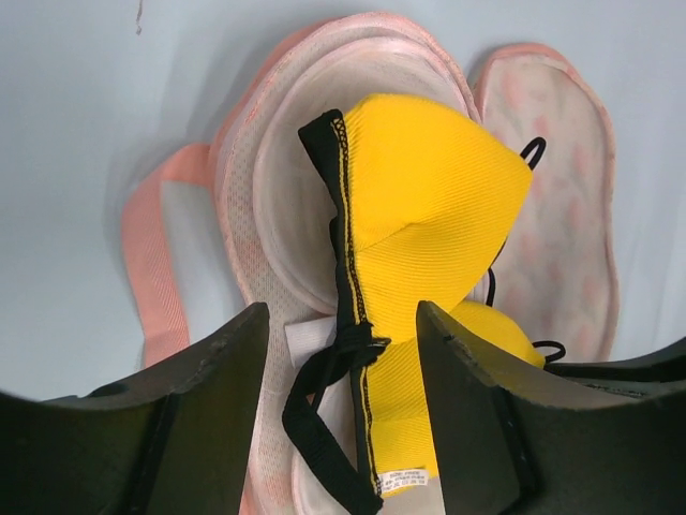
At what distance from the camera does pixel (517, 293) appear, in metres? That's 0.331 m.
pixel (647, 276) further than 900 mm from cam nope
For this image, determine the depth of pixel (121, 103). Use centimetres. I'd estimate 18.2 cm.
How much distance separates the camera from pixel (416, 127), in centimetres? Pixel (416, 127) sits about 19.8 cm away.
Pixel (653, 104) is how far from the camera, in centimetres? Maybe 41.8 cm.
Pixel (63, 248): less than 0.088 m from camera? nope
